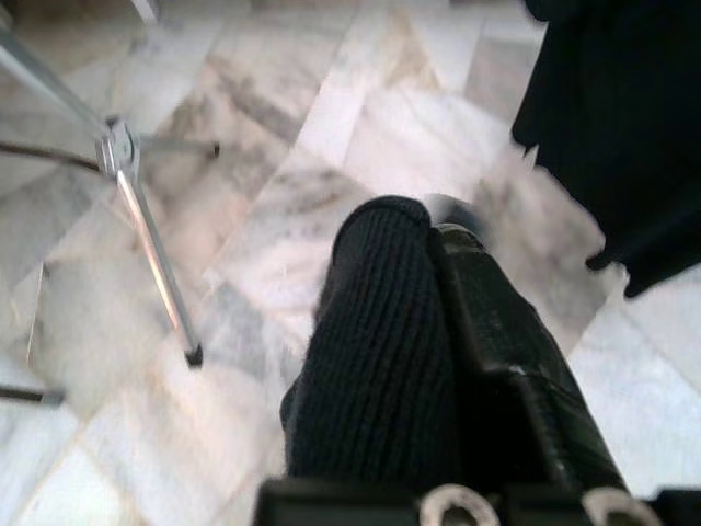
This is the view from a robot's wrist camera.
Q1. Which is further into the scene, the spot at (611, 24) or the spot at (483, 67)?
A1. The spot at (483, 67) is the farther one.

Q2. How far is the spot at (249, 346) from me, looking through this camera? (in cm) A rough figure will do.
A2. 78 cm from the camera.

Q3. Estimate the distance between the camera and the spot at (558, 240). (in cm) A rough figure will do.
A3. Approximately 81 cm.

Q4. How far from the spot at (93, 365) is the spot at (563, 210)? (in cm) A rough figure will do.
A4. Roughly 92 cm in a straight line.

